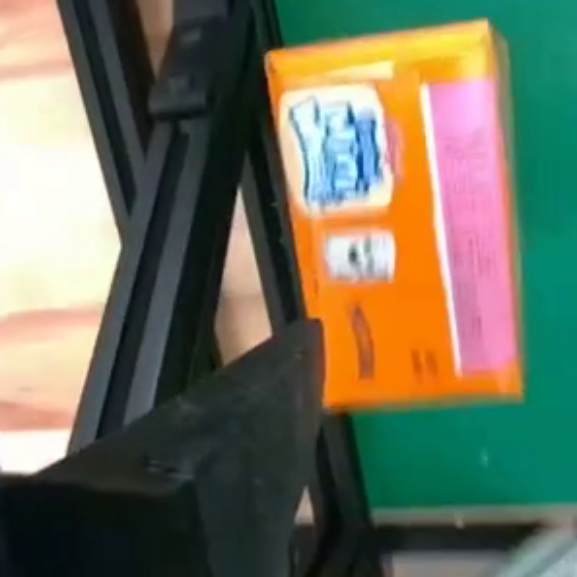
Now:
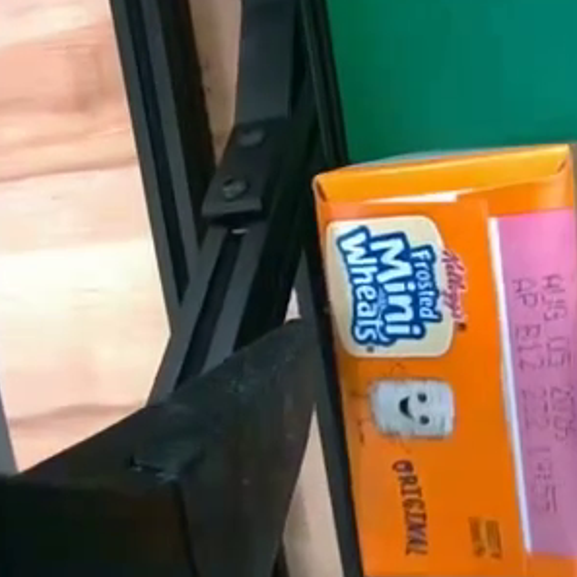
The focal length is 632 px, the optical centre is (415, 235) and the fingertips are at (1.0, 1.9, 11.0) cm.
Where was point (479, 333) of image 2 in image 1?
[414, 187]
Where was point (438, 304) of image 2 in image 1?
[379, 163]
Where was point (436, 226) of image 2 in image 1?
[375, 95]
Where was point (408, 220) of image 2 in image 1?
[351, 91]
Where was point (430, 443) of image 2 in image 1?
[375, 285]
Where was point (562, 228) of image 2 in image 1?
[484, 94]
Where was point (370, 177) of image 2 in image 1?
[315, 53]
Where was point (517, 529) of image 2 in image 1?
[450, 353]
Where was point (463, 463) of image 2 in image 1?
[403, 299]
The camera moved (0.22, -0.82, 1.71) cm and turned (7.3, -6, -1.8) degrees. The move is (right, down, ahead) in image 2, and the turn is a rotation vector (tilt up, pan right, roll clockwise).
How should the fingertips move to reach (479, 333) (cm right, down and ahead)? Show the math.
In image 1: (414, 187)
Lens distortion: small
Without the rotation = (414, 187) rotated by (-7.3, 6, 1.8) degrees = (481, 269)
Shift in y = 269 − 333 = -64 px
Pixels from centre = 269 − 235 = 34 px
Depth = (focal length × move down − pixels from centre × move ahead) / shift = (632 × (-0.82) − 34 × 1.71) / (-64) = (-518.24 − 58.14) / (-64) = -576.38 / (-64) = 9.0 cm
Right of the camera = (x − centre x) × depth / focal length = (479 − 415) × 9.0 / 632 = 0.9 cm
Down from the camera = (y − centre y) × depth / focal length = (333 − 235) × 9.0 / 632 = 1.4 cm
Offset = (right, down, depth) − fingertips = (0.9, 1.4, 9.0) − (1.0, 1.9, 11.0) = (-0.1, -0.5, -2.0) cm
Between the fingers? maybe
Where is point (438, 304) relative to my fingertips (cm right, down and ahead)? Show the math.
In image 1: (379, 163)
Lens distortion: small
Without the rotation = (379, 163) rotated by (-7.3, 6, 1.8) degrees = (446, 244)
Shift in y = 244 − 304 = -60 px
Pixels from centre = 244 − 235 = 9 px
Depth = (focal length × move down − pixels from centre × move ahead) / shift = (632 × (-0.82) − 9 × 1.71) / (-60) = (-518.24 − 15.39) / (-60) = -533.63 / (-60) = 8.9 cm
Right of the camera = (x − centre x) × depth / focal length = (438 − 415) × 8.9 / 632 = 0.3 cm
Down from the camera = (y − centre y) × depth / focal length = (304 − 235) × 8.9 / 632 = 1.0 cm
Offset = (right, down, depth) − fingertips = (0.3, 1.0, 8.9) − (1.0, 1.9, 11.0) = (-0.7, -0.9, -2.1) cm
Between the fingers? maybe
